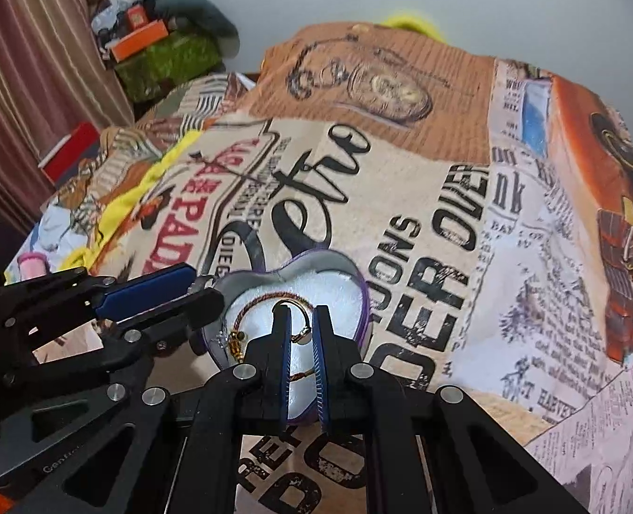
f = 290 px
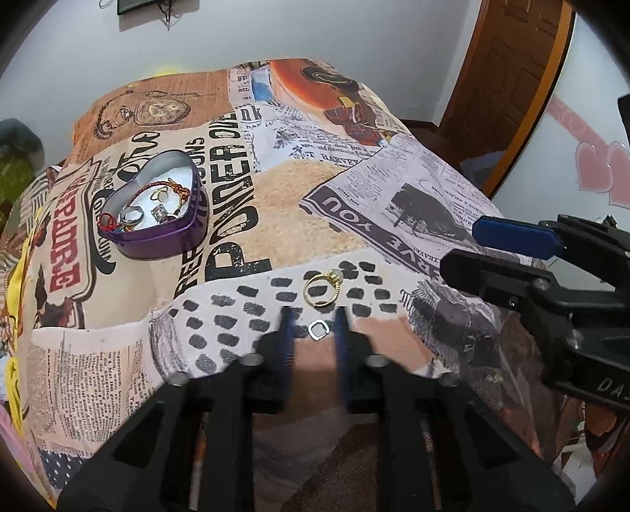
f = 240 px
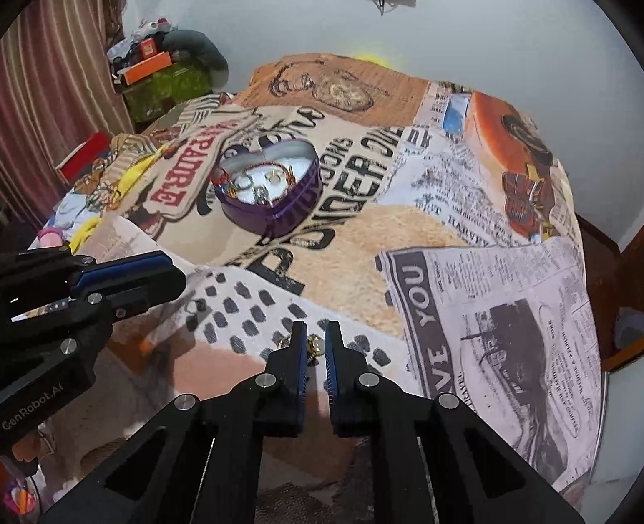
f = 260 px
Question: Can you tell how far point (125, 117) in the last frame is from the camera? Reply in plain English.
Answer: Around 113.6 centimetres.

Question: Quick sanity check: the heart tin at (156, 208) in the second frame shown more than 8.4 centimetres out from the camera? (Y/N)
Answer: Y.

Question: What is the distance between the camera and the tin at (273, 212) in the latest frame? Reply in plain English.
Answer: 19.1 centimetres, roughly.

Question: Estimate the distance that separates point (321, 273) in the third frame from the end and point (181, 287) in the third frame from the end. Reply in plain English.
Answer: Best guess: 8.2 centimetres.

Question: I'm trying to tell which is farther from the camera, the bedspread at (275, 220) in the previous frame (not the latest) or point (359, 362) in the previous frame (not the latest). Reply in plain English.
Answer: The bedspread at (275, 220) in the previous frame (not the latest) sits farther back.

